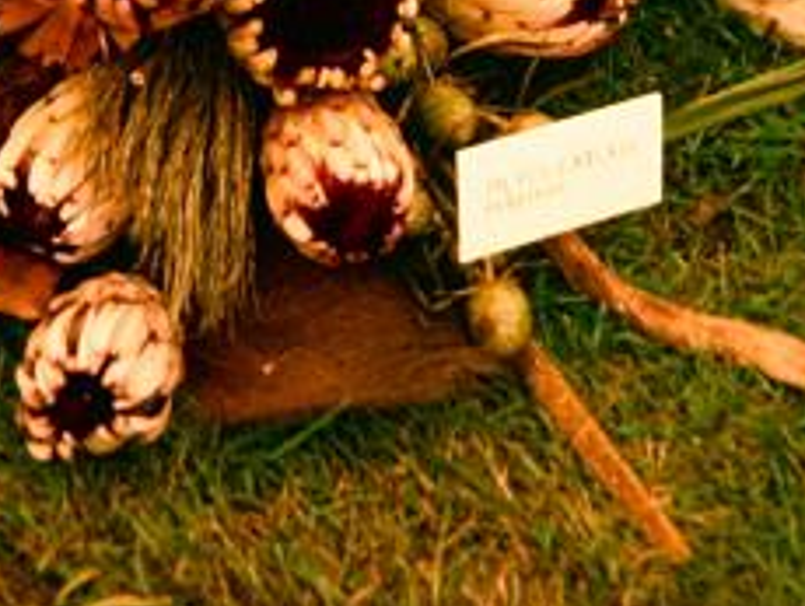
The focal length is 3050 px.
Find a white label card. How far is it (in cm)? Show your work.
Location: (561, 176)
Edges: (460, 218), (663, 134)
Apparent size = √((663 - 460)² + (218 - 134)²) = 220 px
Real size ≈ 8.7 cm
Distance = focal length · real size / apparent size = 3050 · 8.7 / 220 = 120.6 cm
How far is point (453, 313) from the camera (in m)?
1.22
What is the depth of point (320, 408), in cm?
120.9
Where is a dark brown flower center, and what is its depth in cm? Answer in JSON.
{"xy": [330, 8], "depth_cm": 114.6}
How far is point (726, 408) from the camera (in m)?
1.23
